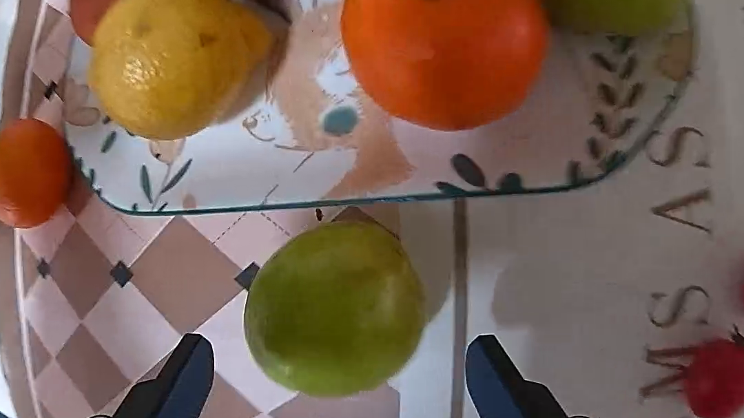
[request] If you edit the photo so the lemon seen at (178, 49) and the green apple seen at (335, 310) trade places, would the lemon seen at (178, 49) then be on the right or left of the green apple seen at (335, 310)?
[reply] right
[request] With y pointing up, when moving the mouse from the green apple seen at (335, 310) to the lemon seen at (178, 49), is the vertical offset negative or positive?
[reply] positive
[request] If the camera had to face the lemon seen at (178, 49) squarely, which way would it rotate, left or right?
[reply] left
